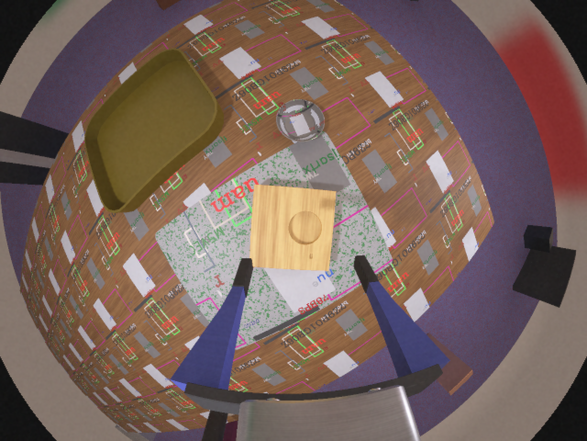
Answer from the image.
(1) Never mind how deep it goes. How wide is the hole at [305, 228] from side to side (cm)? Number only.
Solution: 5
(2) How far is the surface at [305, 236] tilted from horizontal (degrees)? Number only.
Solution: 0
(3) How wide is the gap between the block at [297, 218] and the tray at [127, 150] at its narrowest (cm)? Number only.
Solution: 12
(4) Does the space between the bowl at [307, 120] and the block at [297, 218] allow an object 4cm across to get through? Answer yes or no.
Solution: Yes
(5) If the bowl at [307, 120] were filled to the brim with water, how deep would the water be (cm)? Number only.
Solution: 2
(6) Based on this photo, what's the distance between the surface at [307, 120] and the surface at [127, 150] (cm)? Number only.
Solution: 37
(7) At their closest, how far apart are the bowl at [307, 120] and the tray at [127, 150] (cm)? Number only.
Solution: 10
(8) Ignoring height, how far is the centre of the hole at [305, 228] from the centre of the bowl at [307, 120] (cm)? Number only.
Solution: 18
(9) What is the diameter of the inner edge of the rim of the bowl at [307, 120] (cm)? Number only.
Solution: 8
